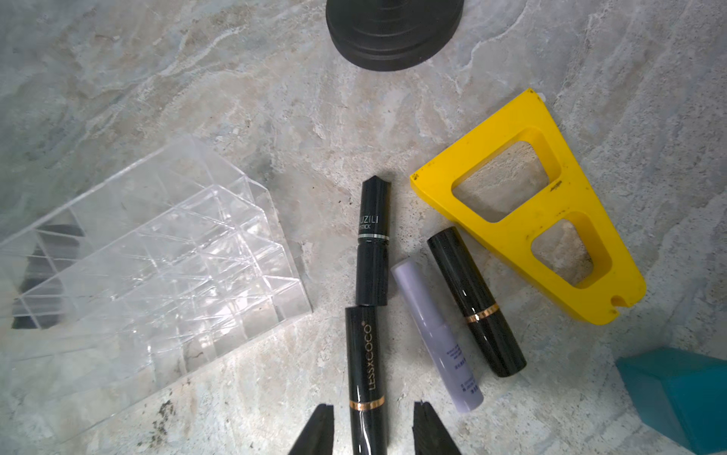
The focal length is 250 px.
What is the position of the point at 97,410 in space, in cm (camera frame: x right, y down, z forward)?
(-20.1, 12.7, 18.8)

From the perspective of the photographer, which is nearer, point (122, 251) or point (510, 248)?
point (510, 248)

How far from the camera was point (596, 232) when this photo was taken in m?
0.132

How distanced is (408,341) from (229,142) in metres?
0.179

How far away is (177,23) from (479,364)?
31.7cm

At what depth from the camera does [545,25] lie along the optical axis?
0.515 feet

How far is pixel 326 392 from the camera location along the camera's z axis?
16.2 centimetres

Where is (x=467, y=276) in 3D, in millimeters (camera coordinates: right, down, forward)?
(53, 26, 138)

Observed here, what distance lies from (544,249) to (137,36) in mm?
335

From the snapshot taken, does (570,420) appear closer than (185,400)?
Yes

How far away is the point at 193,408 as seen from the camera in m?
0.176

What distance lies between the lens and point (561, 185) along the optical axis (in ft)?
0.440

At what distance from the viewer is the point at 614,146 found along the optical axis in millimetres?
144

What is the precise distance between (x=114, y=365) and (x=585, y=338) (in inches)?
12.31

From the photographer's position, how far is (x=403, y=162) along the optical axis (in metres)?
0.164

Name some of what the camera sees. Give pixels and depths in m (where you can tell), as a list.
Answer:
- lilac lipstick [435,338]: 0.144 m
- gold-banded black lipstick [475,304]: 0.137 m
- clear organizer [158,253]
- long black lipstick [364,355]: 0.145 m
- desk [196,79]: 0.195 m

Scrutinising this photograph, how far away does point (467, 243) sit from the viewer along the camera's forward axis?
0.153 m

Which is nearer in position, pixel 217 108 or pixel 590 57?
pixel 590 57
